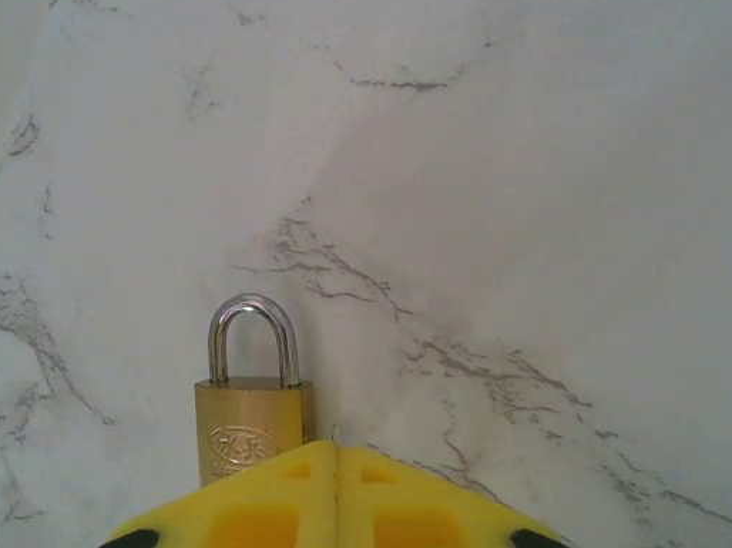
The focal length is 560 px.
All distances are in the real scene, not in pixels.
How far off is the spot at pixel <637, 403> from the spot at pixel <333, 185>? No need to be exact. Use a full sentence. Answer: The distance from the spot at pixel <333, 185> to the spot at pixel <637, 403> is 7 cm.
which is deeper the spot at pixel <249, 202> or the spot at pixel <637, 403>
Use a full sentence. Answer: Seen from the camera, of the spot at pixel <249, 202> and the spot at pixel <637, 403> the further one is the spot at pixel <249, 202>.
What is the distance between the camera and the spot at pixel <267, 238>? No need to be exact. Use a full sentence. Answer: The depth at the spot at pixel <267, 238> is 12 cm.
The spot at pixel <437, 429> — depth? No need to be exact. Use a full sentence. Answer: Relative to the camera, the spot at pixel <437, 429> sits at a depth of 11 cm.
